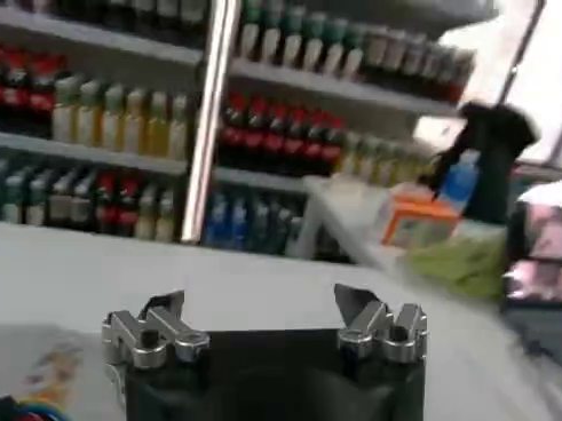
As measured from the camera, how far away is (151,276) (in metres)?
0.489

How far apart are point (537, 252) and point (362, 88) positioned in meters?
0.843

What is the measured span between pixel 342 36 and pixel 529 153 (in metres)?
1.734

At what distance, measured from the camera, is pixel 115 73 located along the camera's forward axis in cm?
145.4

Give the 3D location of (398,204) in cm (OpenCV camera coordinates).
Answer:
(24.2, -1.3, 80.5)

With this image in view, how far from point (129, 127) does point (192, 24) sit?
15.13 inches

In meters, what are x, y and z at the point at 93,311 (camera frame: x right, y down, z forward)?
(-0.206, 0.111, 0.397)

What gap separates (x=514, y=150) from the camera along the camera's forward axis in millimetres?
1248

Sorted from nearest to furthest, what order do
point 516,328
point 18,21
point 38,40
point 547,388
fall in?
point 547,388 → point 516,328 → point 18,21 → point 38,40

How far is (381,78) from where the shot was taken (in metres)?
1.383

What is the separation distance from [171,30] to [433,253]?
1029 mm

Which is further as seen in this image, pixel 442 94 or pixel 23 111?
pixel 442 94

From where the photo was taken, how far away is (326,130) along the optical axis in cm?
136.7

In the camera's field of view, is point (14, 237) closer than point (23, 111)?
Yes

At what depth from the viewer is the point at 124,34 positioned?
111.2 cm

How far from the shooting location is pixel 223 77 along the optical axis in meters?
1.083

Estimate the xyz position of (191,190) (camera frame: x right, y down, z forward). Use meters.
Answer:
(-0.287, -0.064, 1.197)

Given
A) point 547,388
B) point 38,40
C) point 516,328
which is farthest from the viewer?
point 38,40

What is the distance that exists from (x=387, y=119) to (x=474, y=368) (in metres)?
1.427

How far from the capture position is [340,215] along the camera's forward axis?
3.057 ft

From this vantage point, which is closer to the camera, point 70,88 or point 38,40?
point 70,88

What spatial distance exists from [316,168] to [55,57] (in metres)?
0.987

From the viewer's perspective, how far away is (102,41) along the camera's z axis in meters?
1.114
